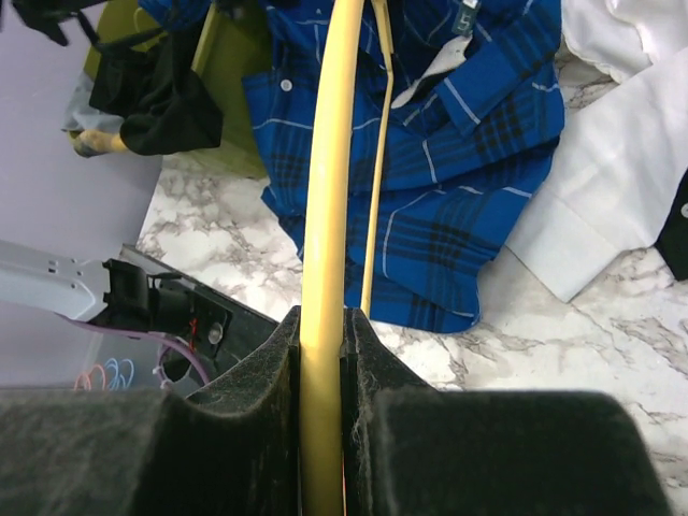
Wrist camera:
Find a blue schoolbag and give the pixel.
Not visible
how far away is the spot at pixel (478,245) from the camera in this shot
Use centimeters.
34.2 centimetres
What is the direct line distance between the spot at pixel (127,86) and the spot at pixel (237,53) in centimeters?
26.0 centimetres
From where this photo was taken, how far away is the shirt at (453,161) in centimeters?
36.1 centimetres
